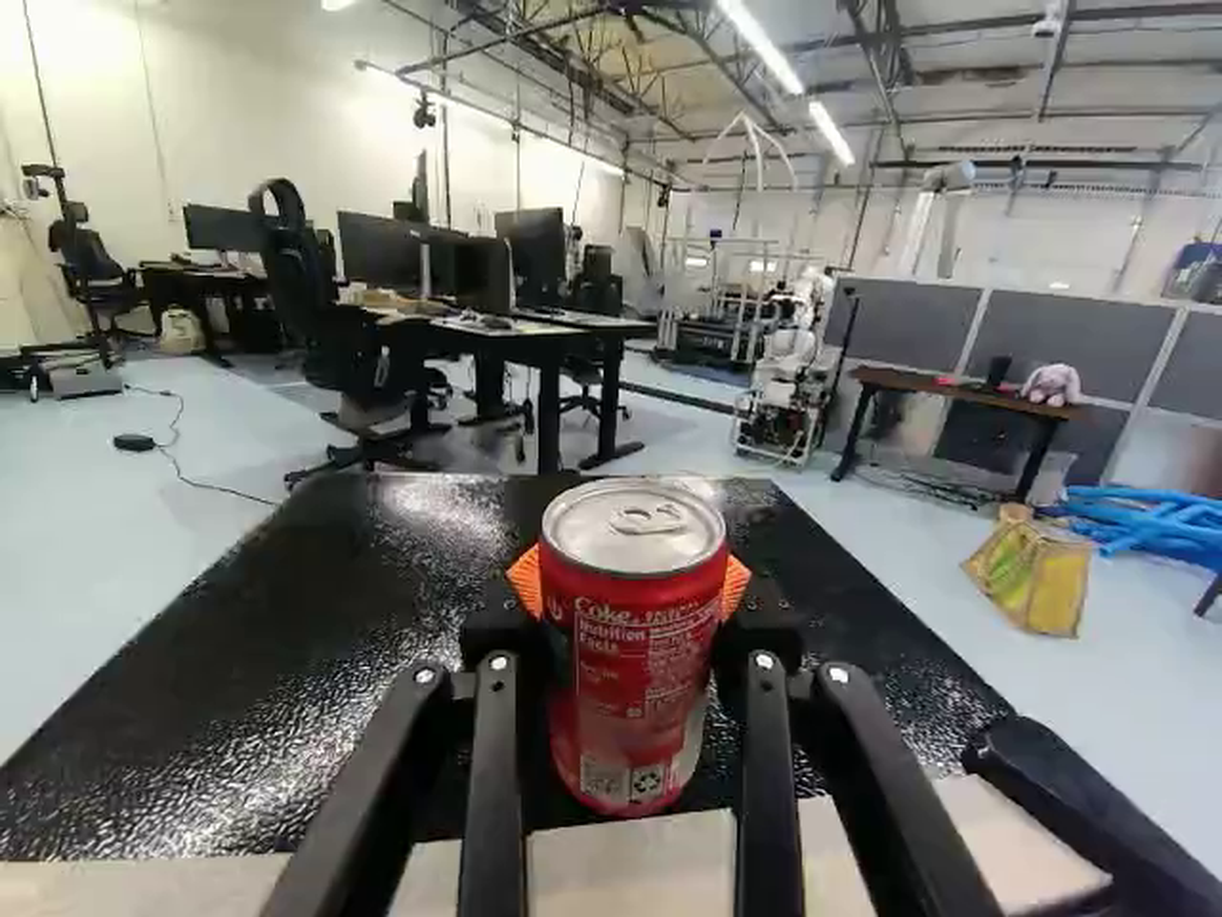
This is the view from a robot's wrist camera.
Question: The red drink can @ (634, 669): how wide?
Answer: ~0.045 m

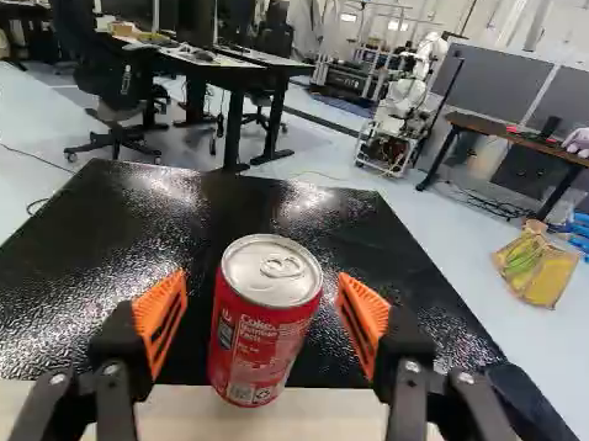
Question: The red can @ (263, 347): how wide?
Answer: ~0.051 m

